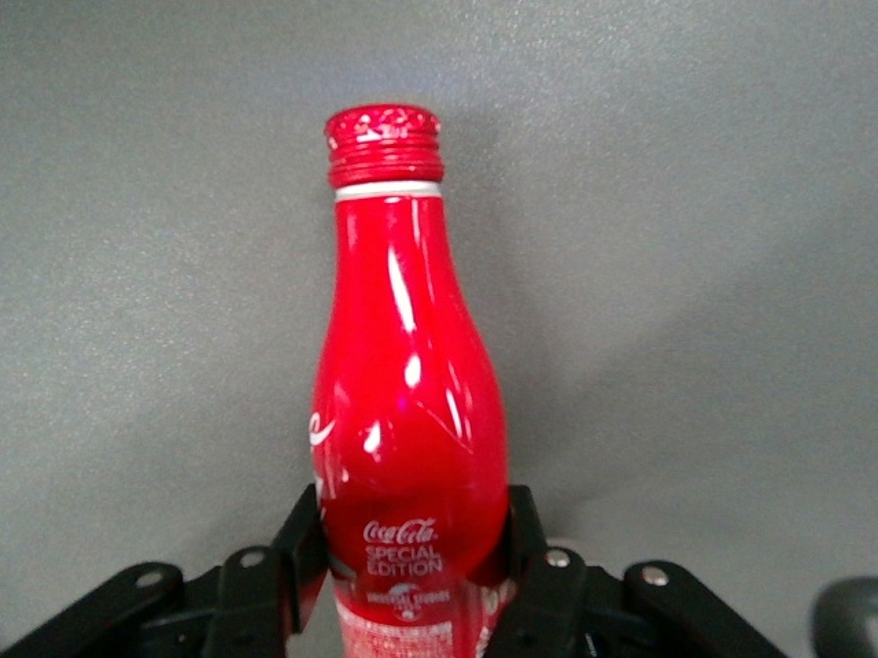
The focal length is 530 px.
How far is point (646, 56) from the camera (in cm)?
15.2
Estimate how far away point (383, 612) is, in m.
0.124
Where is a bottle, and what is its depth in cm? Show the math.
Pixel: (406, 428)
Edge pixels: (315, 385), (494, 378)
Size in the image = √((494 - 315)² + (385 - 378)²) = 179 px
True size ≈ 4.3 cm
Depth = focal length · true size / size in the image = 530 · 4.3 / 179 = 12.7 cm
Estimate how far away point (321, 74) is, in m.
0.152
